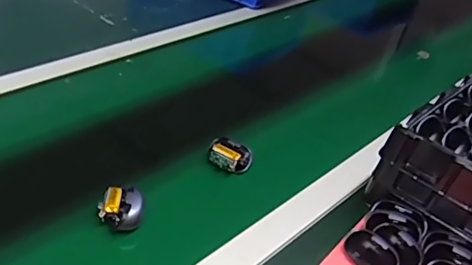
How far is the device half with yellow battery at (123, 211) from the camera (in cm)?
55.1
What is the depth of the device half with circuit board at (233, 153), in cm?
65.0
